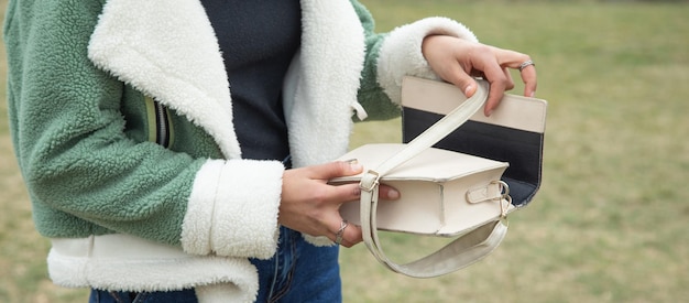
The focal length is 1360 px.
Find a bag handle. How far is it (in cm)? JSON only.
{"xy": [458, 246], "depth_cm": 177.1}
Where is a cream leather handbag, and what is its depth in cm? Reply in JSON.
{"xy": [448, 174], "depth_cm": 163.6}
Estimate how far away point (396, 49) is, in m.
1.910
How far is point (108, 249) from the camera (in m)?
1.729
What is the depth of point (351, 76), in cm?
187.9
